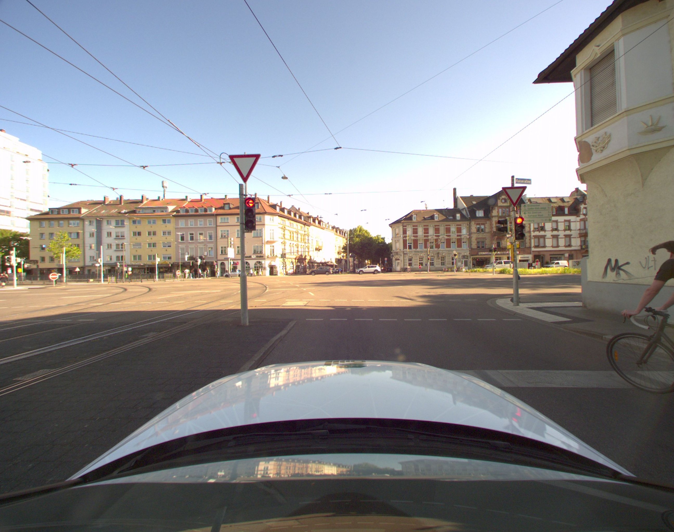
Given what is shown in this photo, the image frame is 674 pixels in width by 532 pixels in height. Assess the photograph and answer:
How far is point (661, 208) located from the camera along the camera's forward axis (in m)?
5.78

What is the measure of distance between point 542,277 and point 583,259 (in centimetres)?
1978

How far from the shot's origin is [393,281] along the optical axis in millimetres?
21564

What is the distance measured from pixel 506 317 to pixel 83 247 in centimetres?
8279

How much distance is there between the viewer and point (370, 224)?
23.9 meters

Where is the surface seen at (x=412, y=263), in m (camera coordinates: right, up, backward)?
(16.16, 0.36, -57.71)

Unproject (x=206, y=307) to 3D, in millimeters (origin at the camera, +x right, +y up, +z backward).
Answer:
(-5011, -1561, -9309)

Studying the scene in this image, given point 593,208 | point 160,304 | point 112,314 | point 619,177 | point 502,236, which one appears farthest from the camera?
point 502,236

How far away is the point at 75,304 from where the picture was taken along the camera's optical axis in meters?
11.3

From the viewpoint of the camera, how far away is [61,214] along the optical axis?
195 feet

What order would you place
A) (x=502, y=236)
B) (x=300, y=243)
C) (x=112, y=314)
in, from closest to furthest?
(x=112, y=314) < (x=502, y=236) < (x=300, y=243)

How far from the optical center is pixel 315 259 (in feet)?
262

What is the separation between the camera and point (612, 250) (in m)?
6.87

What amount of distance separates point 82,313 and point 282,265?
5302cm

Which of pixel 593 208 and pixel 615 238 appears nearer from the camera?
pixel 615 238

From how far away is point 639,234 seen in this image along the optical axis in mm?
6233

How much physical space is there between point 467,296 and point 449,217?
56318 millimetres

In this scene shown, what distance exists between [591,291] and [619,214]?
2.22 m

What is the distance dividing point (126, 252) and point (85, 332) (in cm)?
6887

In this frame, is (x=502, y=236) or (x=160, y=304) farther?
(x=502, y=236)

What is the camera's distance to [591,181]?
24.3 ft

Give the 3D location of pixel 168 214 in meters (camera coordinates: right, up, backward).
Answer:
(-39.90, 11.48, -58.19)

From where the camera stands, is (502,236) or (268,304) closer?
(268,304)
